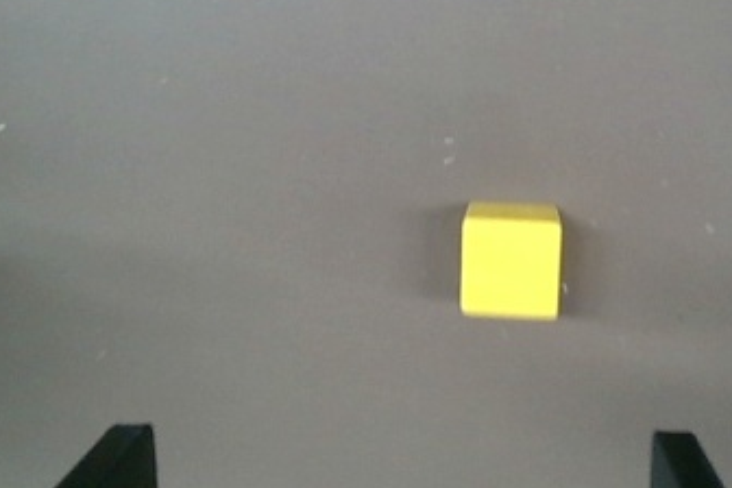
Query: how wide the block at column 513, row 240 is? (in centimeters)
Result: Roughly 4.9 cm
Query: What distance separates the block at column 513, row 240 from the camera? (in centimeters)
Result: Roughly 42.4 cm
